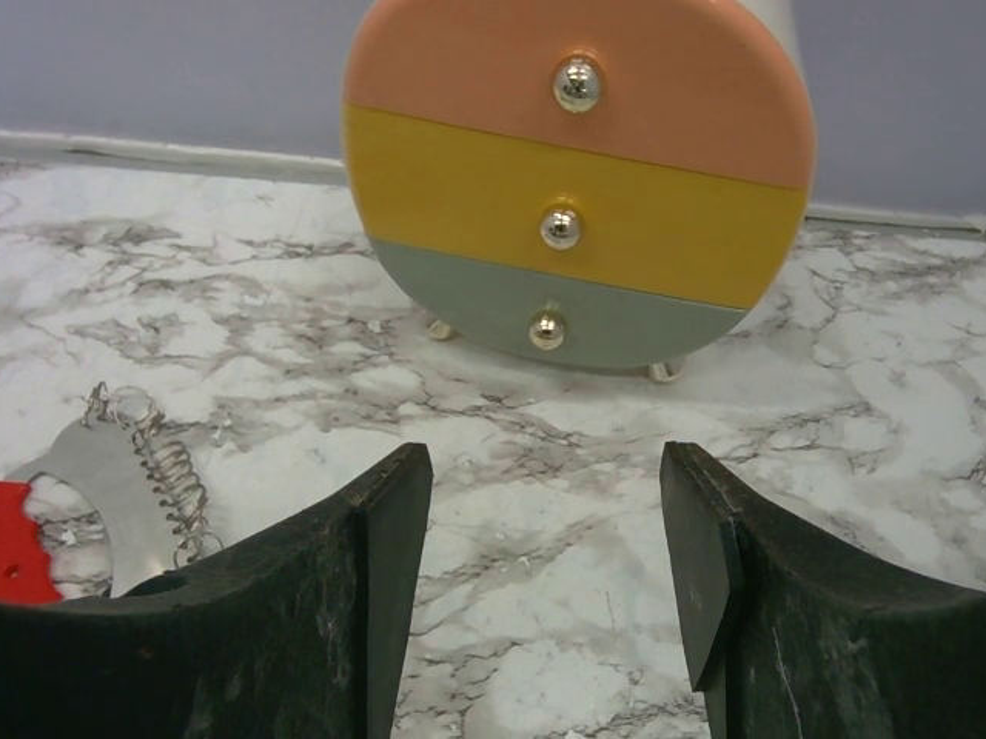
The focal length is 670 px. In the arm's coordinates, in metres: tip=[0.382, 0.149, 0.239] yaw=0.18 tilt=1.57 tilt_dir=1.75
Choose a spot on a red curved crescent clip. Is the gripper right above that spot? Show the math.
Red curved crescent clip: at (13, 562)
Spot straight below the gripper: (524, 705)
Gap right in the image ~ -0.258 m
Gap up in the image ~ 0.060 m
Image right, in the arm's axes = (cos(yaw), sin(yaw)) = (cos(0.18), sin(0.18)) = (0.984, 0.179)
Image up, in the arm's axes = (-sin(yaw), cos(yaw)) = (-0.179, 0.984)
Move = gap right * image right + gap up * image up = -0.258 * (0.984, 0.179) + 0.060 * (-0.179, 0.984) = (-0.265, 0.013) m
Target = tip + move = (0.382, 0.149) + (-0.265, 0.013) = (0.117, 0.162) m
Length of the move = sqrt((-0.265)**2 + 0.013**2) = 0.265 m
Lined up (within 0.02 m)? 0.265 >= 0.02, so no
